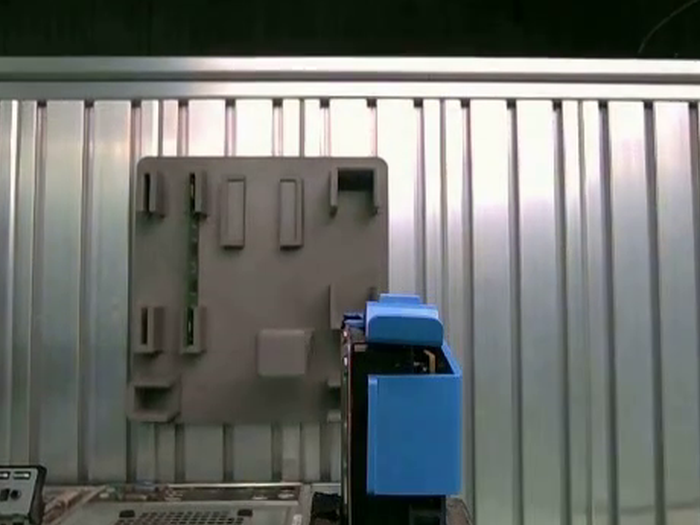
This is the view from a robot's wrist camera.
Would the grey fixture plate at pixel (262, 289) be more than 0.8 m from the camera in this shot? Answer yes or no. No.
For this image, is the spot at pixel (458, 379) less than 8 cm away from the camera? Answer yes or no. No.
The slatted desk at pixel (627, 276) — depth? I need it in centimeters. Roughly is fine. 51 cm.
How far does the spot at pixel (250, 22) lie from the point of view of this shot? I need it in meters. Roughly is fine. 1.33 m.
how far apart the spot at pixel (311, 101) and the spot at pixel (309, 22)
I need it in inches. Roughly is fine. 36 in.
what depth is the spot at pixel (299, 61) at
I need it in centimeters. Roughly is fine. 51 cm.
